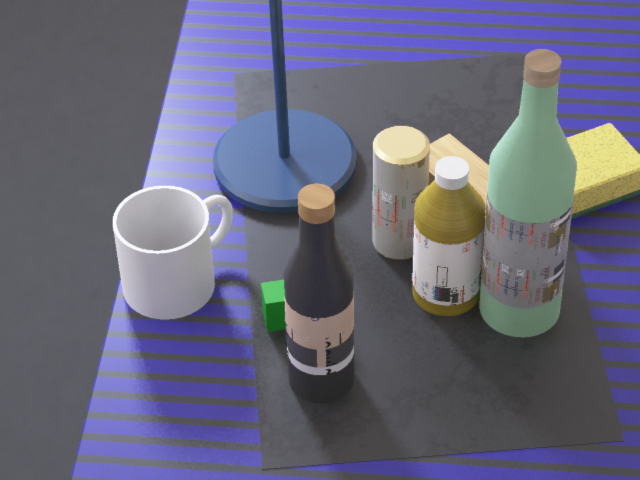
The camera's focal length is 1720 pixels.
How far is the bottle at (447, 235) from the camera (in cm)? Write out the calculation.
True span ~ 6.3 cm
Edges: (414, 233), (483, 238)
Span in pixels = sqrt((483 - 414)**2 + (238 - 233)**2) = 69 px
Distance = focal length * true span / span in pixels = 1720 * 6.3 / 69 = 157.0 cm
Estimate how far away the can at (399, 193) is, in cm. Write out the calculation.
True span ~ 4.5 cm
Edges: (373, 193), (420, 193)
Span in pixels = 420 - 373 = 47 px
Distance = focal length * true span / span in pixels = 1720 * 4.5 / 47 = 164.7 cm
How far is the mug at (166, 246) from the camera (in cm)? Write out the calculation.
True span ~ 12.5 cm
Edges: (153, 317), (178, 187)
Span in pixels = sqrt((178 - 153)**2 + (317 - 187)**2) = 132 px
Distance = focal length * true span / span in pixels = 1720 * 12.5 / 132 = 162.9 cm
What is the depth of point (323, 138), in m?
1.771
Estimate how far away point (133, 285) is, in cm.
160.5
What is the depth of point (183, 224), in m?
1.650
